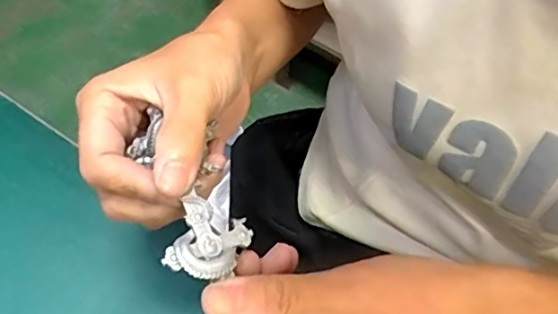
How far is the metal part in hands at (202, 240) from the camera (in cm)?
20.2
